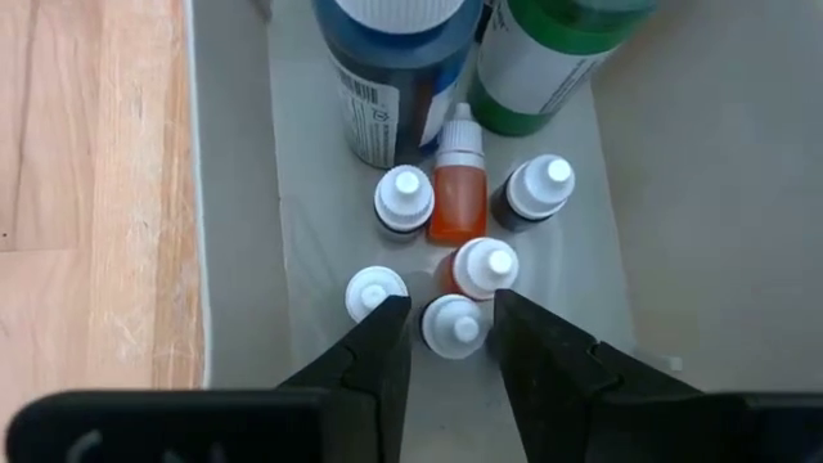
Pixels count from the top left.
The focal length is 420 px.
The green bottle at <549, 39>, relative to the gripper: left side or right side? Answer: right
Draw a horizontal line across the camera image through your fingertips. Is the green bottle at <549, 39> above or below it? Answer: above
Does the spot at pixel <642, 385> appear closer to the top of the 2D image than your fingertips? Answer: no
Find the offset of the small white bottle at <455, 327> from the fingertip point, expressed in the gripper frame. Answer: 0.1cm right, then 0.8cm down, then 0.2cm forward
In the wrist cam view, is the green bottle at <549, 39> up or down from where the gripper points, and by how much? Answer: 6.4cm up
